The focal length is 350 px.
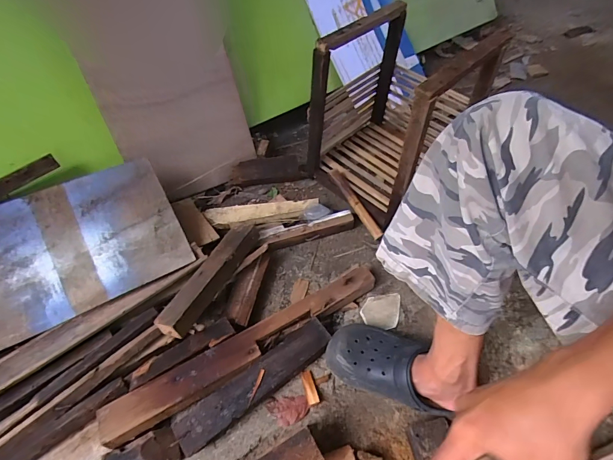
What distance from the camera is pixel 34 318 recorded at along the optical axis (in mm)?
667

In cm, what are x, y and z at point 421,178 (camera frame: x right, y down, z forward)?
(14.7, -6.6, 44.9)

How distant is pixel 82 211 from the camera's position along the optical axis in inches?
28.97

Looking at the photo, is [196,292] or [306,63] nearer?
[196,292]

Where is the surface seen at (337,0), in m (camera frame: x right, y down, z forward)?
(0.092, -0.673, 1.030)

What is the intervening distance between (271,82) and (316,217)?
816 mm

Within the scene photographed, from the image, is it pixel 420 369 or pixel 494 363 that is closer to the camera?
pixel 420 369

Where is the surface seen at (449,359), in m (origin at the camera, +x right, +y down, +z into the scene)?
(0.219, 0.199, 0.537)

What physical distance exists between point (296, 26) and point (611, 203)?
3.642 ft

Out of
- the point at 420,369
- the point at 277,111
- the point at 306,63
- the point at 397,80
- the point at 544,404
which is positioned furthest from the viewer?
the point at 277,111

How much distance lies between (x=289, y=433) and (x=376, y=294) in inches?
12.66

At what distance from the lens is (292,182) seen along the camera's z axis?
96.4 centimetres

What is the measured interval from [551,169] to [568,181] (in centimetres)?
2.0

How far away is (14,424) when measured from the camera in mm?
595

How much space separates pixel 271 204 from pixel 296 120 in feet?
1.13

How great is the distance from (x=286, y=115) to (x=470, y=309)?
0.79 metres

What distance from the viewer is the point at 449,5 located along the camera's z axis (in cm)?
140.1

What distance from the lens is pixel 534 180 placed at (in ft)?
1.12

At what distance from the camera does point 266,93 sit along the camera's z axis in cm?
144.5

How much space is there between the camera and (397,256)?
520mm

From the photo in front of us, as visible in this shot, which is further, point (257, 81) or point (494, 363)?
point (257, 81)

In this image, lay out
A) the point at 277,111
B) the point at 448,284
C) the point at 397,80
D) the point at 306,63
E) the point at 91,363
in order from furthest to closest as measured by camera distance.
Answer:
1. the point at 277,111
2. the point at 306,63
3. the point at 397,80
4. the point at 91,363
5. the point at 448,284

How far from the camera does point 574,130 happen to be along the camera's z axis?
0.33 meters
